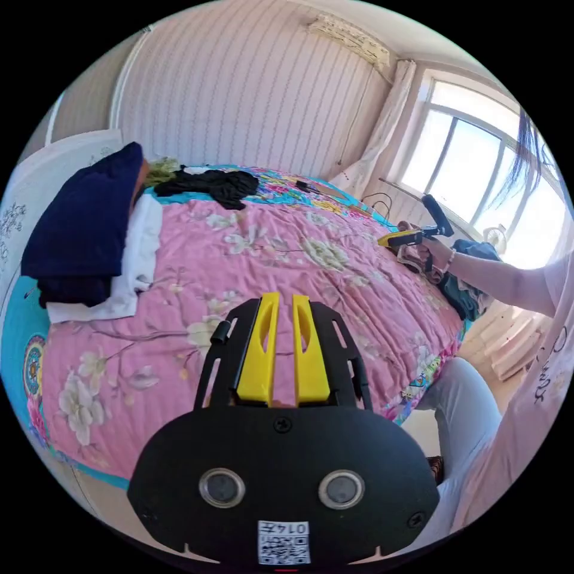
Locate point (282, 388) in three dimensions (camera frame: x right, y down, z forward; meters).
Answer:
(-0.009, 0.141, 0.226)

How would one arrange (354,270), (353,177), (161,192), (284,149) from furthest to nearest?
(353,177) → (284,149) → (161,192) → (354,270)

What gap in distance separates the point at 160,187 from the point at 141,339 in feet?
2.801

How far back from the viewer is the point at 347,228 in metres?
0.730

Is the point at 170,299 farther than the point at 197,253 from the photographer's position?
No

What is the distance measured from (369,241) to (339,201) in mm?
666

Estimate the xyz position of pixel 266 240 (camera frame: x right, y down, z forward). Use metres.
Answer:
(-0.067, -0.163, 0.502)

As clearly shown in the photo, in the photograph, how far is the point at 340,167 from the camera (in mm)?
1707

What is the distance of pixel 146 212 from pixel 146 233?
59mm

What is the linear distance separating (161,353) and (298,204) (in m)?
0.883

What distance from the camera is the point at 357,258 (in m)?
0.560

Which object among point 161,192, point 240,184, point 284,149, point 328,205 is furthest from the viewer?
point 284,149

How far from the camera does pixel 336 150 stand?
1.524 meters

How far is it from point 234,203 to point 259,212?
0.125m

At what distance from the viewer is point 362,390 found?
0.062 meters

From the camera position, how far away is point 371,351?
1.001 feet

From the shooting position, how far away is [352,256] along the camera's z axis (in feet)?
1.838

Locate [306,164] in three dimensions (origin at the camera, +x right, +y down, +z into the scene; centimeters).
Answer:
(20.5, -146.6, 159.3)

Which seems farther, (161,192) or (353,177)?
(353,177)

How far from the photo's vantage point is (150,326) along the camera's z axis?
0.220 meters

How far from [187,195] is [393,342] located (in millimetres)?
947

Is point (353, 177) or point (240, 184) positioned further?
point (353, 177)

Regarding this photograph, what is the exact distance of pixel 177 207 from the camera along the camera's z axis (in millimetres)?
506
